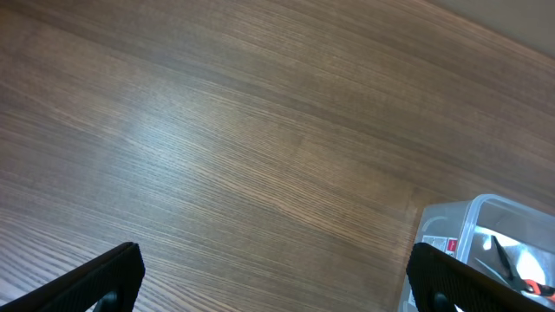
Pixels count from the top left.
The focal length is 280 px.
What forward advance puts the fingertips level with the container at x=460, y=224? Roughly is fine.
about 0.15m
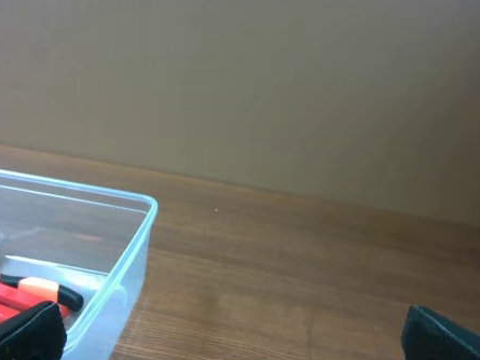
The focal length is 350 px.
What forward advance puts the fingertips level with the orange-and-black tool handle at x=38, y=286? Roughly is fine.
about 0.18m
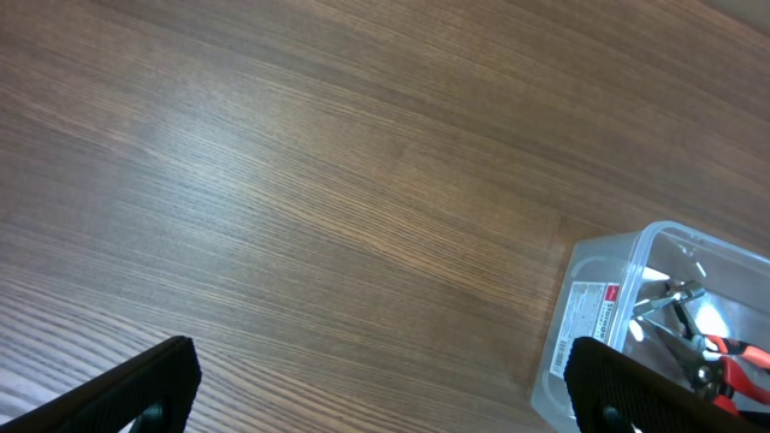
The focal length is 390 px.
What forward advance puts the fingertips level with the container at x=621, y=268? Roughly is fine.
about 0.17m
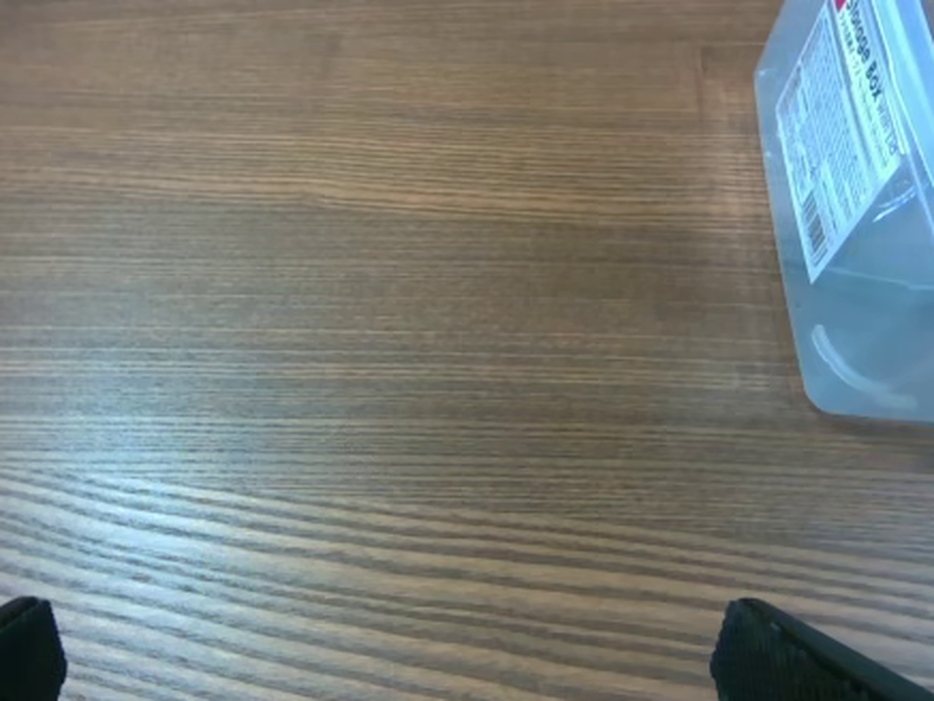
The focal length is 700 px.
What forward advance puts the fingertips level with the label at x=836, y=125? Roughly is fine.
about 0.15m
